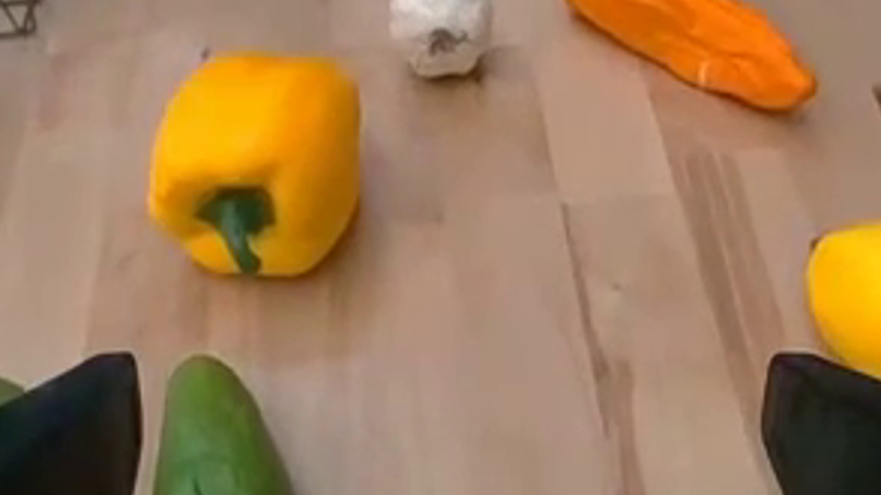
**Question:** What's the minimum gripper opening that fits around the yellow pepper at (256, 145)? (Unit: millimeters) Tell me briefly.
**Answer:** Just about 73 mm.

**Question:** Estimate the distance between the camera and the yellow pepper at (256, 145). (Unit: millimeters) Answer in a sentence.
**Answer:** That's 332 mm.

